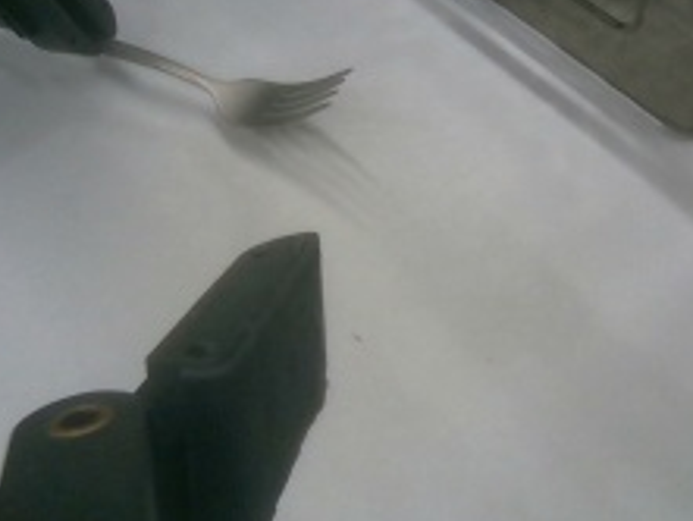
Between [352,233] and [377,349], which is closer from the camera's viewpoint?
[377,349]

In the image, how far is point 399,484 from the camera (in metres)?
0.202

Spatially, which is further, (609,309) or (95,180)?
(95,180)

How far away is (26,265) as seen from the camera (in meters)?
0.264

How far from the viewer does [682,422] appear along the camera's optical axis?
19.1cm

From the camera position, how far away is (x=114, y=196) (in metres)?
0.271

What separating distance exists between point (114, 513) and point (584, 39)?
237 mm

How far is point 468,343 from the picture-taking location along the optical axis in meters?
0.216

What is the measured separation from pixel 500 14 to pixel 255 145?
0.377 feet

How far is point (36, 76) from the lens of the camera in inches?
12.14

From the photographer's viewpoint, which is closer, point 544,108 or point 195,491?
point 195,491

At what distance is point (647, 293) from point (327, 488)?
117 mm

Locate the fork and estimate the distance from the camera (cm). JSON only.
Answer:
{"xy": [246, 95], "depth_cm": 28.1}

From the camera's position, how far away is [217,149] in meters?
0.273

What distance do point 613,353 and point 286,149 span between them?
0.141 meters

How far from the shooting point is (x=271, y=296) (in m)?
0.084

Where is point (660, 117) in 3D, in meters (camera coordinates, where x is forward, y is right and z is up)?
(0.235, 0.116, 0.053)

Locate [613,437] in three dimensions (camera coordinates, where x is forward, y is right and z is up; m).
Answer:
(0.193, 0.079, -0.053)
